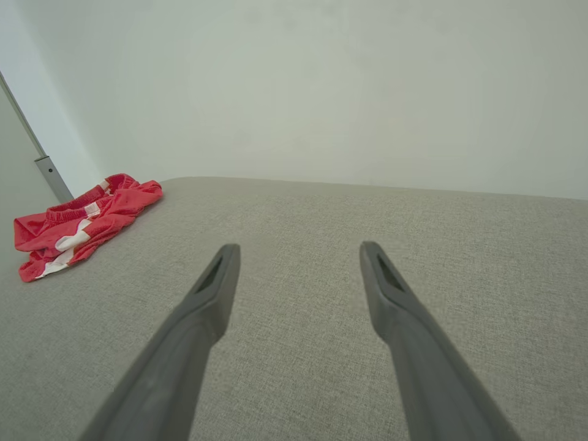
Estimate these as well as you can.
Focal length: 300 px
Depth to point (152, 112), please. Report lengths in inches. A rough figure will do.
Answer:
33 in
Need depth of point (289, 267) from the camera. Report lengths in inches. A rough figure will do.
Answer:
11 in
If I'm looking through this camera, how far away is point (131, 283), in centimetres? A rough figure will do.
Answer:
31 cm
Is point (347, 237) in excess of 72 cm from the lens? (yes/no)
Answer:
No
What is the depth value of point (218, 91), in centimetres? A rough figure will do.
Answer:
70 cm
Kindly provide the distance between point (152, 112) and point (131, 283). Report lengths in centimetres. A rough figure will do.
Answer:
66 cm
